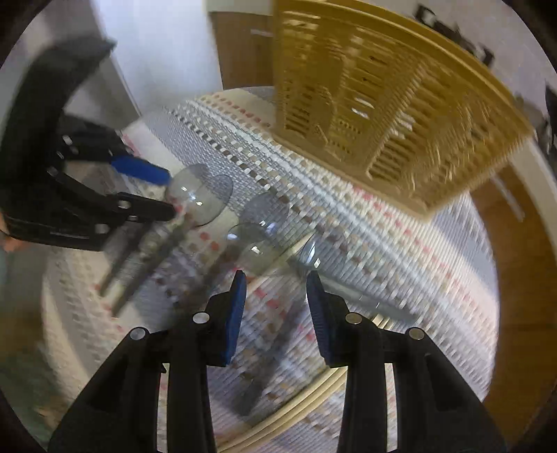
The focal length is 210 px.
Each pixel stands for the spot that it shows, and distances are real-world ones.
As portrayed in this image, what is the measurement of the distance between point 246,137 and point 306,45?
121 mm

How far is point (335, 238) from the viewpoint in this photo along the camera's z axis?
168 mm

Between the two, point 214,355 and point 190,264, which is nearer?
point 214,355

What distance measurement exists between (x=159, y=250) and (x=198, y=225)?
0.042m

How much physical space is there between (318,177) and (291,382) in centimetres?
17.3

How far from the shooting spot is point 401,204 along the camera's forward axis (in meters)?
0.171

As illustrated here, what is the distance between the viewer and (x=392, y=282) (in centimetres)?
15.4

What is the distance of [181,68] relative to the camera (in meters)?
0.375

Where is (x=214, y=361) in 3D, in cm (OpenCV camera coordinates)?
(-2.3, 4.9, 6.4)

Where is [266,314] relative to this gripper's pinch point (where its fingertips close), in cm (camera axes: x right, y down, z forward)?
(-0.9, 2.8, 1.9)

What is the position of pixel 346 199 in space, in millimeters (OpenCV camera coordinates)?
(60, -24, 179)

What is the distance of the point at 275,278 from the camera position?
157 millimetres

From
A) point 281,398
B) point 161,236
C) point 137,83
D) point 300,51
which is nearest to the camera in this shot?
point 300,51

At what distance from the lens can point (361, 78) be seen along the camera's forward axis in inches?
3.79

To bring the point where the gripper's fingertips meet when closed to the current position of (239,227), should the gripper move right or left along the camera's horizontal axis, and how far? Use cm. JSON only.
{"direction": "left", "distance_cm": 3.2}

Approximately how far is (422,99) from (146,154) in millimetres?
260

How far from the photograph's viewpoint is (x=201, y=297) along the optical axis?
0.152m

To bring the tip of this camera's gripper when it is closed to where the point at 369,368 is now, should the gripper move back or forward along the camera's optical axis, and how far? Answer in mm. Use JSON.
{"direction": "back", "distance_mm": 78}

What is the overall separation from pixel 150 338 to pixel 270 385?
10.8 centimetres

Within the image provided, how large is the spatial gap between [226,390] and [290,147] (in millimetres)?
220

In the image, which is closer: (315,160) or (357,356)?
(357,356)

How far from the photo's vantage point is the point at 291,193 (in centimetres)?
18.1

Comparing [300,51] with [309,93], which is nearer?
[300,51]

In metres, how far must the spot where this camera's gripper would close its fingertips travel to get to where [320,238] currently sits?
0.057

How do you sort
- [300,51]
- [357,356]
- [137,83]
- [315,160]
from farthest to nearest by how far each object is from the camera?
[137,83], [315,160], [300,51], [357,356]

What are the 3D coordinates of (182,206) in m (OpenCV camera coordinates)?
(-0.085, -0.019, 0.178)

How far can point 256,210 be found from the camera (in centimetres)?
17.6
